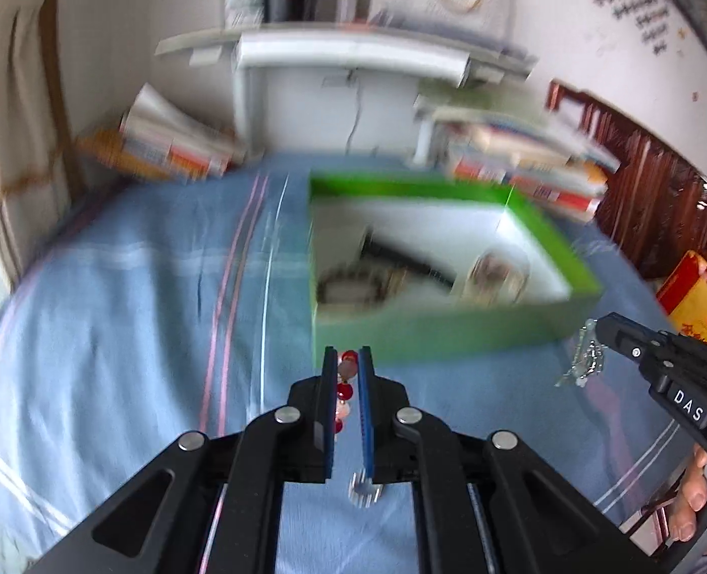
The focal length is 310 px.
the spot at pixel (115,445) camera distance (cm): 16.7
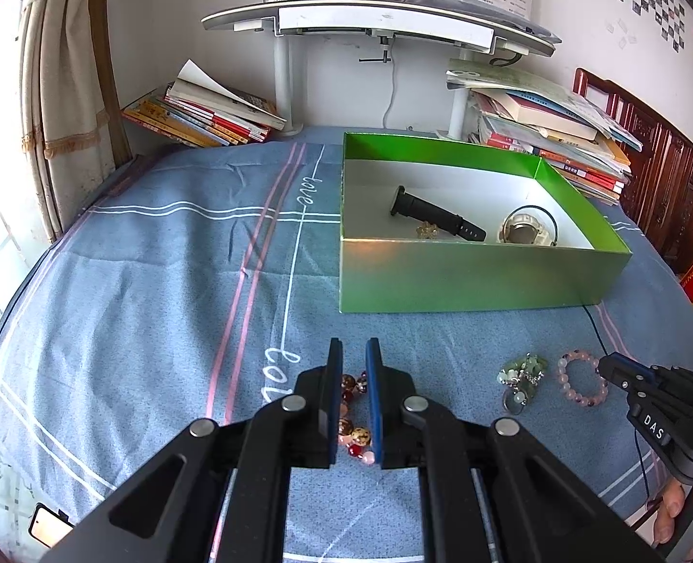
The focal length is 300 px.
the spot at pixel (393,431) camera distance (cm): 7.4
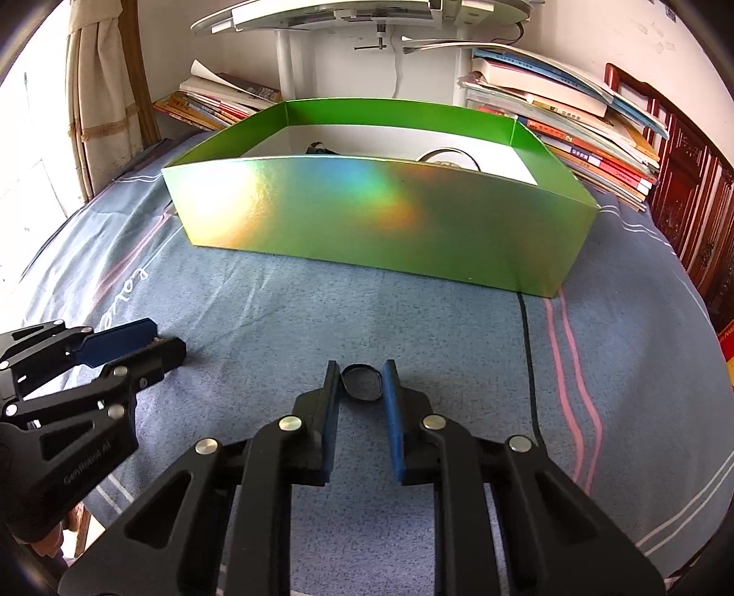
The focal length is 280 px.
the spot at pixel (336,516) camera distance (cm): 8.8
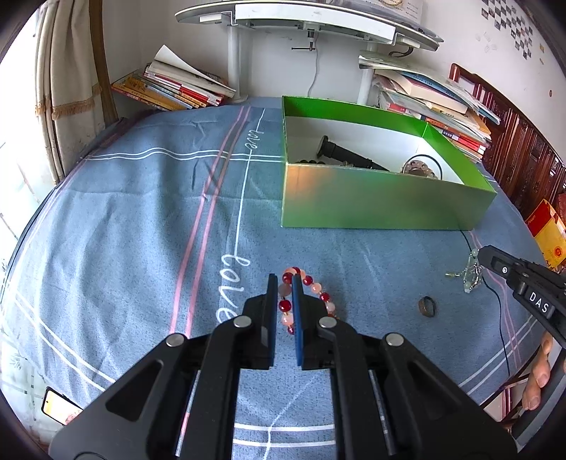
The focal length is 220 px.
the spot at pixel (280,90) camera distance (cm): 55.2
